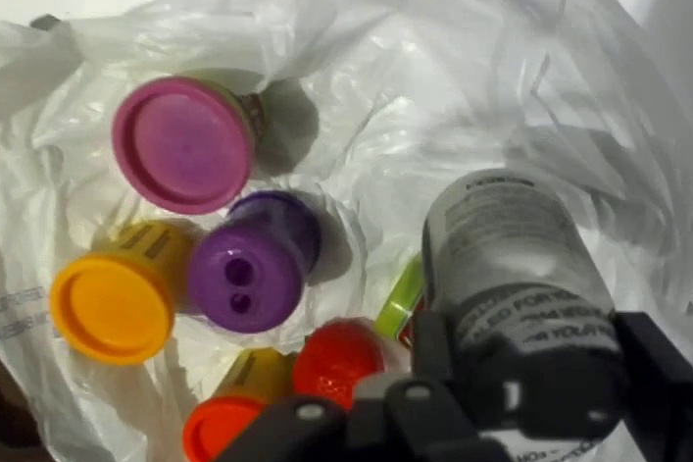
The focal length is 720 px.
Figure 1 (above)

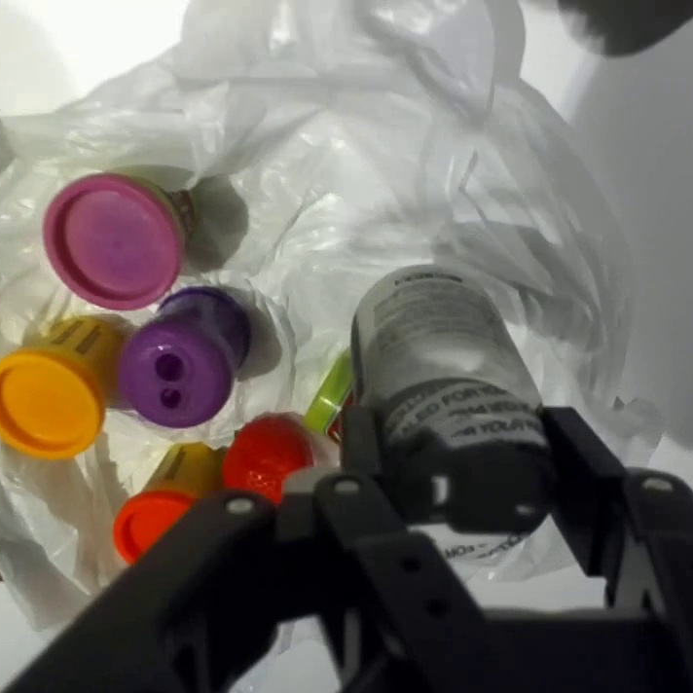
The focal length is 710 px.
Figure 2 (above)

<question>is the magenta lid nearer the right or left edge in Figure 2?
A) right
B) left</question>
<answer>B</answer>
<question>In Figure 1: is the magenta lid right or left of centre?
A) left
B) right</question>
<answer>A</answer>
